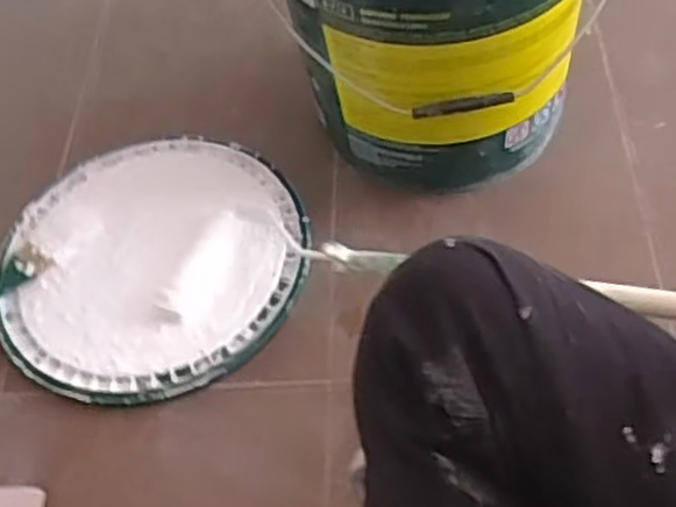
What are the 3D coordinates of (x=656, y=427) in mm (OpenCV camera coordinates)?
(179, 98, 473)

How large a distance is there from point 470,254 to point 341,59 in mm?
299

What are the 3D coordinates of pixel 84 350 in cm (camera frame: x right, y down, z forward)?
(-23.7, 9.1, 80.7)

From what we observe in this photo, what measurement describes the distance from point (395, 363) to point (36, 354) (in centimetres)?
46.0

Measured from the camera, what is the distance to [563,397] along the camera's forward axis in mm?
477

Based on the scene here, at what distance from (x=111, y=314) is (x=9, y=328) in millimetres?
101

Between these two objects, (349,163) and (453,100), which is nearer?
(453,100)

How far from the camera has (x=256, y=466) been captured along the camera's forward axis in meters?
0.738

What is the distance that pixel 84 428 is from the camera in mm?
771

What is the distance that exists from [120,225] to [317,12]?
0.317 meters

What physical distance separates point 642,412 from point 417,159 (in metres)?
0.413

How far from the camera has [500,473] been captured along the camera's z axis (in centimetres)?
47.8

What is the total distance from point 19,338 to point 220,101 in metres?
0.394

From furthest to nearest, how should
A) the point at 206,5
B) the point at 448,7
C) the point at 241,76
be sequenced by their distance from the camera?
the point at 206,5 → the point at 241,76 → the point at 448,7

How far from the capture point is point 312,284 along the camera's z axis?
0.807m

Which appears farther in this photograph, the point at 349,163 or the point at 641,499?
the point at 349,163

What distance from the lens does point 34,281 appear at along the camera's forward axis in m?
0.853

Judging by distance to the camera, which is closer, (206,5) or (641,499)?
(641,499)

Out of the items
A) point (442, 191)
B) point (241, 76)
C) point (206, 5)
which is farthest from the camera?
point (206, 5)

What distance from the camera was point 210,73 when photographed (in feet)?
3.475

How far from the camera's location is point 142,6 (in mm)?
1126

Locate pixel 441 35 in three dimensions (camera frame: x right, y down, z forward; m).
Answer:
(0.085, -0.179, 0.689)

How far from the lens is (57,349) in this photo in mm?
813
